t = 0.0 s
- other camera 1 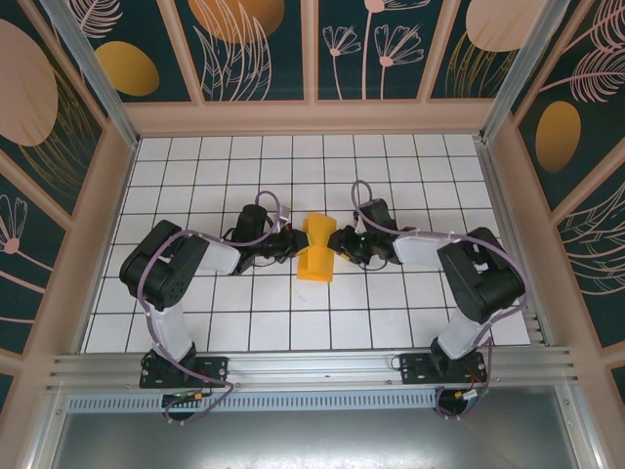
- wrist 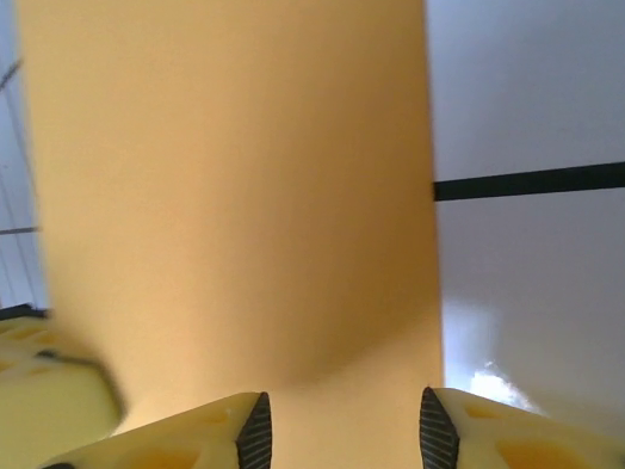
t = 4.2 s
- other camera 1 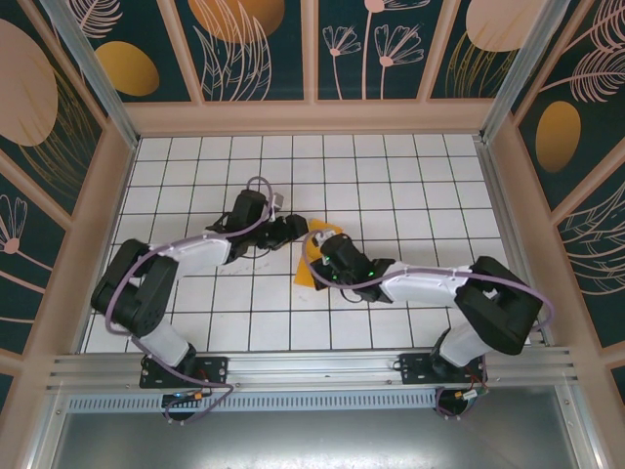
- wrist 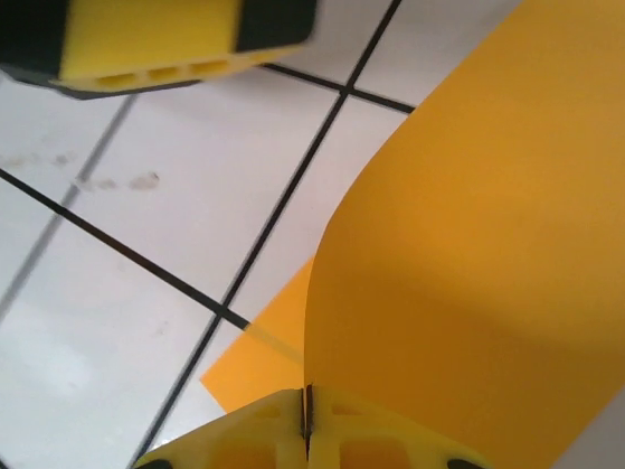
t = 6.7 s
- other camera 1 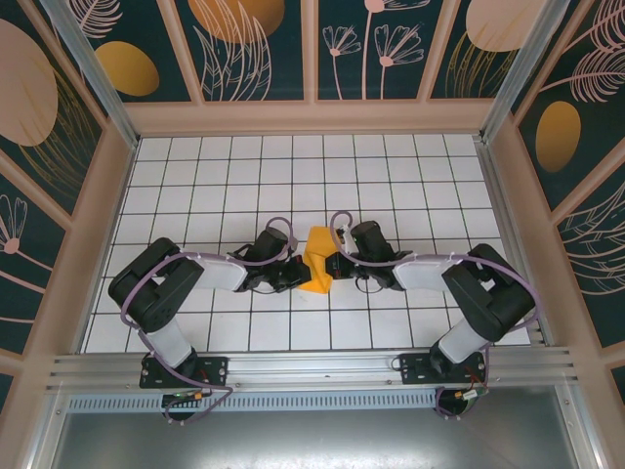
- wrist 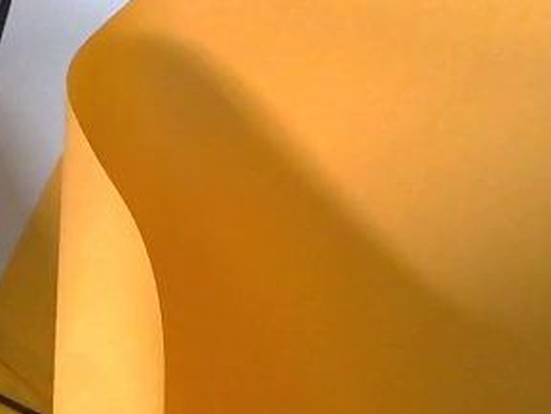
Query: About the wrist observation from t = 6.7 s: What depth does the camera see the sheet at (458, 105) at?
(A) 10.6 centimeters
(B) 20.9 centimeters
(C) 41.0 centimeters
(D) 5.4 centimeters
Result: A
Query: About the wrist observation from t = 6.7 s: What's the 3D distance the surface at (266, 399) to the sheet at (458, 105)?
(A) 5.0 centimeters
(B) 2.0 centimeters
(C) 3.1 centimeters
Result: A
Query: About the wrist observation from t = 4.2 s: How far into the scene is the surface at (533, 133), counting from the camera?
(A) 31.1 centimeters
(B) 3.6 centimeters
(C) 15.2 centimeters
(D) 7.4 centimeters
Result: C
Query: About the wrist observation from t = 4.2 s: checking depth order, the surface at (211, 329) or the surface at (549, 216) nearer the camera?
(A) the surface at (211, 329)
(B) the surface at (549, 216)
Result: B
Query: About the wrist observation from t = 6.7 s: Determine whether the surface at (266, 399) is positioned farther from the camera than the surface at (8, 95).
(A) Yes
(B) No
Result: B
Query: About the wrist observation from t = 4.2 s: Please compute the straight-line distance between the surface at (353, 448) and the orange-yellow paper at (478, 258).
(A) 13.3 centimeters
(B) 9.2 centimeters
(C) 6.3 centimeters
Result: B
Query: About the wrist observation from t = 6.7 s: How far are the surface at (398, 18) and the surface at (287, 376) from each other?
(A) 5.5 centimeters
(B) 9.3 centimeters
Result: A
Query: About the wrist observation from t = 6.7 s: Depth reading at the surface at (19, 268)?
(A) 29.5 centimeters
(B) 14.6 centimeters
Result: B
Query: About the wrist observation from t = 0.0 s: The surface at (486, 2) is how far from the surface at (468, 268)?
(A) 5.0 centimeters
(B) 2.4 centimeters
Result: A
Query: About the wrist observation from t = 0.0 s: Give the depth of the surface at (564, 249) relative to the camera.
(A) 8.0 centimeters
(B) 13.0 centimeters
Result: A
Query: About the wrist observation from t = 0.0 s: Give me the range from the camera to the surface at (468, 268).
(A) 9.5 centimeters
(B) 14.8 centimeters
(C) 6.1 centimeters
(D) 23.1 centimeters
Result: A
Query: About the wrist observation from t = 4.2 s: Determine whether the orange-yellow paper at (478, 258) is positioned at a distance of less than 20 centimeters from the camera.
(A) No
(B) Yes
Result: B
